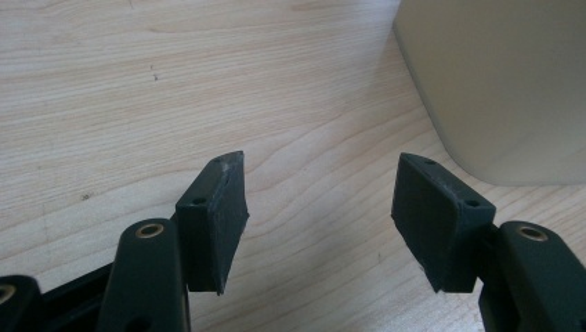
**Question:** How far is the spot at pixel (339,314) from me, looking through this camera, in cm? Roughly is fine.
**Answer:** ~11 cm

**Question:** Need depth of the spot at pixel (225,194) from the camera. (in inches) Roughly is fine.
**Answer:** ~3 in

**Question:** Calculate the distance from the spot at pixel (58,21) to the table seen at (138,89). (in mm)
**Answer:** ~73 mm

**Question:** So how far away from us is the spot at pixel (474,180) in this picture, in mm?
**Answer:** ~148 mm

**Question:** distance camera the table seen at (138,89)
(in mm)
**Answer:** ~153 mm

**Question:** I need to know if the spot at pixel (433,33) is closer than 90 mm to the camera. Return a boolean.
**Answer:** False

